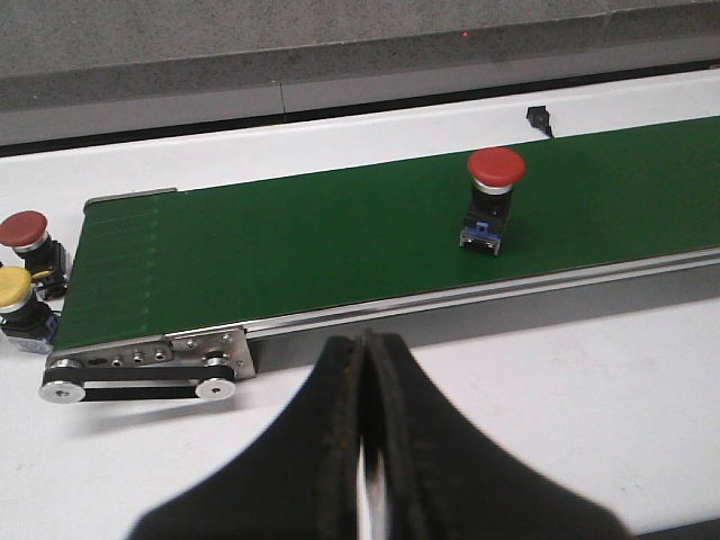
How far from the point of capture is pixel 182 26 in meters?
0.623

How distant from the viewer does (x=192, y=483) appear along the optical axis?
1.236 ft

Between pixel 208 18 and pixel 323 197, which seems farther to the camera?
pixel 208 18

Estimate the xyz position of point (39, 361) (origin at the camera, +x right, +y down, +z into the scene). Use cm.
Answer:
(-26.0, 9.4, 45.0)

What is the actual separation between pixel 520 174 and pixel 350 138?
295mm

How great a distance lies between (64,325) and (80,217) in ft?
0.679

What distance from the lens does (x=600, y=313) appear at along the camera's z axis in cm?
46.0

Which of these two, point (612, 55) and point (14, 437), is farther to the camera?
point (612, 55)

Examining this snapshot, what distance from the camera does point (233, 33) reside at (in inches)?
23.98

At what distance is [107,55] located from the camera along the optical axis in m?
0.585

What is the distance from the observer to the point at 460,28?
1.957 feet

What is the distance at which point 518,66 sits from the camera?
65.0 centimetres

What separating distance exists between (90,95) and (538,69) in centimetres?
50.5

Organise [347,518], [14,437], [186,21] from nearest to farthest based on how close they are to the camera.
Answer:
[347,518] < [14,437] < [186,21]

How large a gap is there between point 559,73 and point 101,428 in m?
0.606

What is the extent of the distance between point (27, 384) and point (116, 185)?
0.232 m

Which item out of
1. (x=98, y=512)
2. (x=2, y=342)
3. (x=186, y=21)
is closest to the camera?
(x=98, y=512)

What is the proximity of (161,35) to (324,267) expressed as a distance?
1.211ft

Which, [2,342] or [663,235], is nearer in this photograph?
[663,235]

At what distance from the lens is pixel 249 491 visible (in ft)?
0.209

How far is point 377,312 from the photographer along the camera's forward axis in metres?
0.400

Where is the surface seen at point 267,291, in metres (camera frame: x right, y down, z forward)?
(-0.068, 0.034, 0.402)

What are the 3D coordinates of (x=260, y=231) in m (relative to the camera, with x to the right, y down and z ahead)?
(-0.081, -0.011, 0.443)
